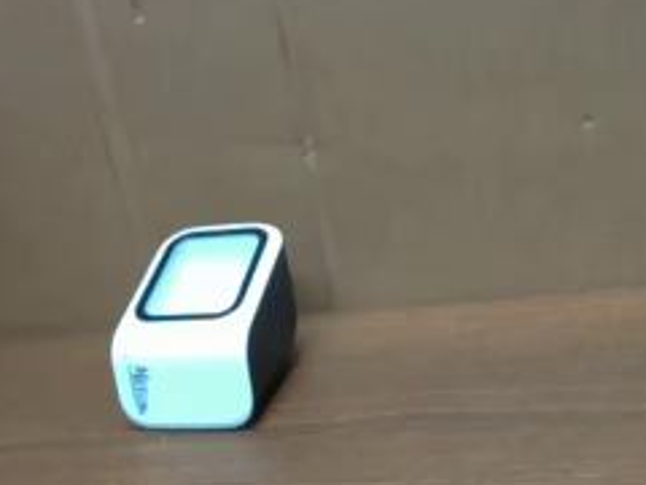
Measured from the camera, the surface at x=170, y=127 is 0.65 m away.
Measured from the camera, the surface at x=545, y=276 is 0.61 m away.
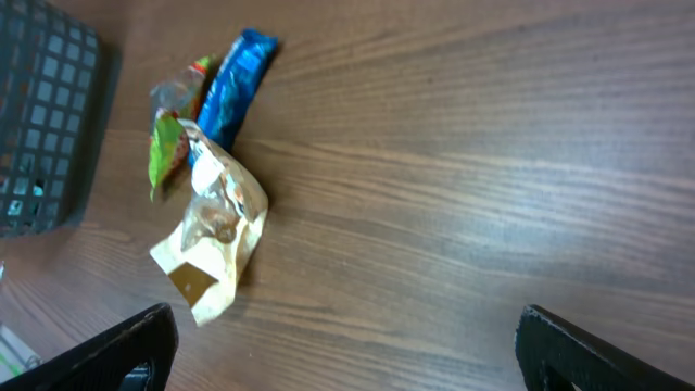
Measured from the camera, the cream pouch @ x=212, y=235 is 0.39 m away.
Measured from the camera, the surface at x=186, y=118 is 0.45 m away.
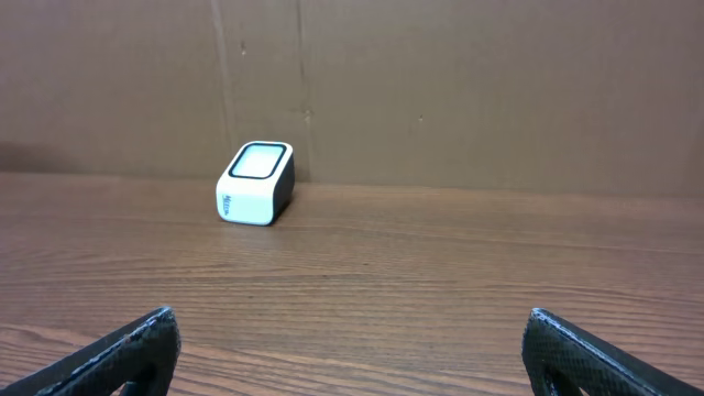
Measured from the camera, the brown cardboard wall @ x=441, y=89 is 0.57 m away.
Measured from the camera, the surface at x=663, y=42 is 0.49 m away.
